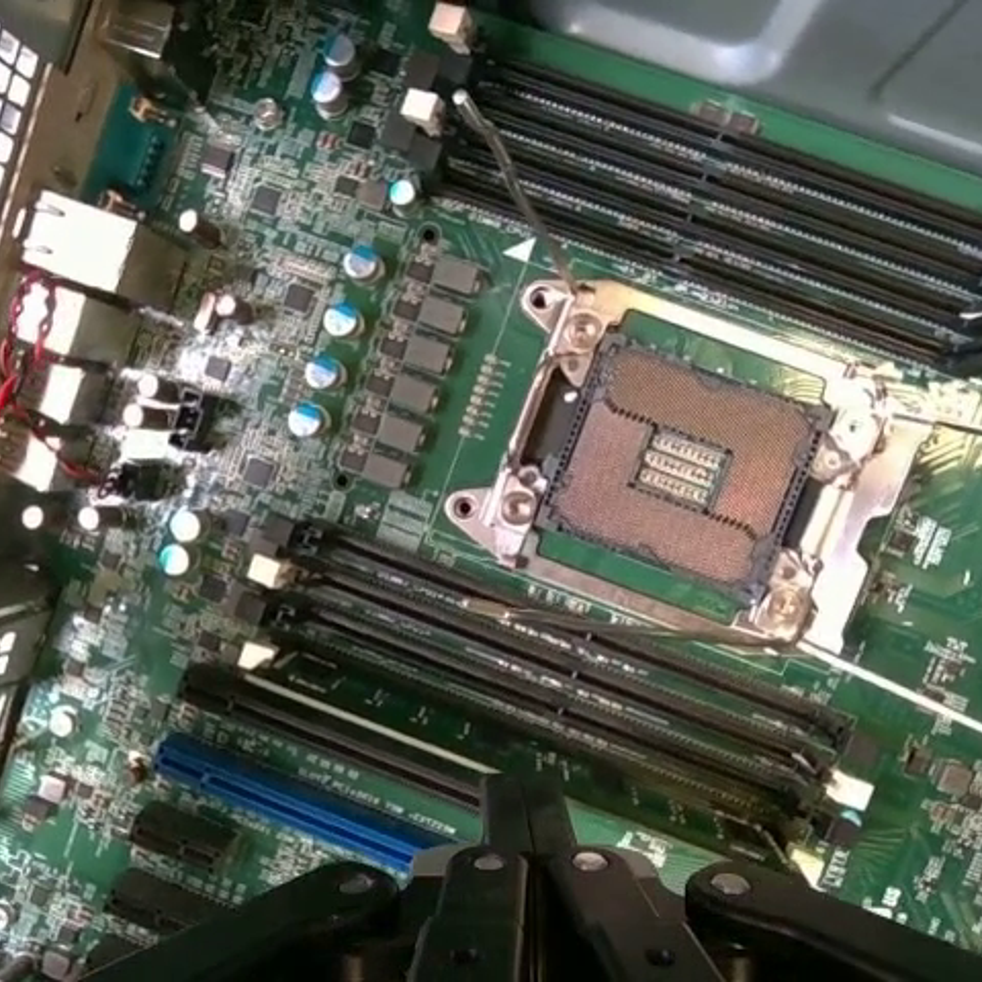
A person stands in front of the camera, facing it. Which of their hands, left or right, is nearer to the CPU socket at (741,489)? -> left
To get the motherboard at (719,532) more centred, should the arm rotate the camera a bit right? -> yes
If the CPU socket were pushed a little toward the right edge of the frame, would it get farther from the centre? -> yes
